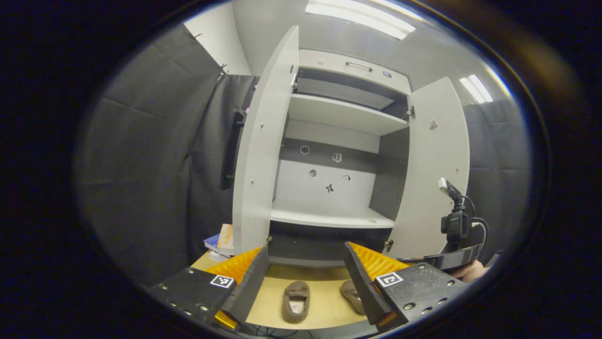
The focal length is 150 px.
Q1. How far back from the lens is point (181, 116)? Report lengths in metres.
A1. Approx. 0.635 m.

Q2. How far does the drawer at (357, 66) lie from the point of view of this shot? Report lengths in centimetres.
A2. Approx. 52.3 cm.

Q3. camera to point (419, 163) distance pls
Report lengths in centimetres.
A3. Approx. 42.9 cm.

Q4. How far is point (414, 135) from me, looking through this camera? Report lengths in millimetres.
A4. Approx. 478 mm.

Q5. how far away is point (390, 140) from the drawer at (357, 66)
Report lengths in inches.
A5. Approx. 18.3 in.

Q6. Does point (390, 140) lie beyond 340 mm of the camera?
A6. Yes.

